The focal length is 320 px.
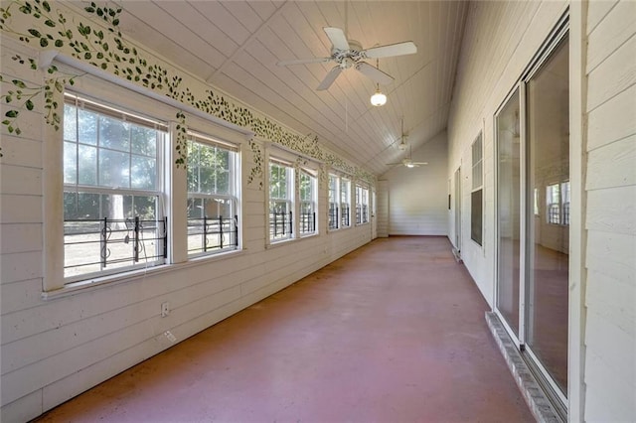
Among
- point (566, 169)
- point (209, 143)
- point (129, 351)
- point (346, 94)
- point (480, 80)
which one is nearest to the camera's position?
point (566, 169)

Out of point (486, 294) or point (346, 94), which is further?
point (346, 94)

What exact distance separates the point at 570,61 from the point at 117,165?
292cm

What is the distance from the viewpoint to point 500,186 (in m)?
3.14

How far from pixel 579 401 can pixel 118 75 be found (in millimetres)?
3281

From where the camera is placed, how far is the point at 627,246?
107 cm

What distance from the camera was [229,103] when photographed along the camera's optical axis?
11.8ft

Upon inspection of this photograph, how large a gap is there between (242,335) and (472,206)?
4009mm

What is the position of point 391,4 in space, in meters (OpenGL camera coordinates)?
(0.83, 2.34, -3.64)

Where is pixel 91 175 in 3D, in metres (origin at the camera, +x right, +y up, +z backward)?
(-1.63, 0.26, -2.33)

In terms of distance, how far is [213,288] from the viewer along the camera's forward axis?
3412 mm

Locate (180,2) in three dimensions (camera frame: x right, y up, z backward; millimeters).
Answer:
(-1013, 1540, -2371)

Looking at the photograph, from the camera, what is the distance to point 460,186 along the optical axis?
730 cm

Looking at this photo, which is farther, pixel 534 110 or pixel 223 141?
pixel 223 141

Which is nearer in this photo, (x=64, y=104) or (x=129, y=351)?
(x=64, y=104)

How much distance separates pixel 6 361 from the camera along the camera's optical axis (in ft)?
5.84

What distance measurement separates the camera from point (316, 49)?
3.61 m

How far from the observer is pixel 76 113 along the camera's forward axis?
7.28 feet

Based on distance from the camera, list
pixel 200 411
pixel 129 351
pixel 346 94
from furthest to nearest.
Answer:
1. pixel 346 94
2. pixel 129 351
3. pixel 200 411

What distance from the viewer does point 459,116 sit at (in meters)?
7.20

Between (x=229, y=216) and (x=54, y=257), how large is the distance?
191cm

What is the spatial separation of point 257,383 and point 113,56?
2560mm

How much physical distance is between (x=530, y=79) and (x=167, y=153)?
294 cm
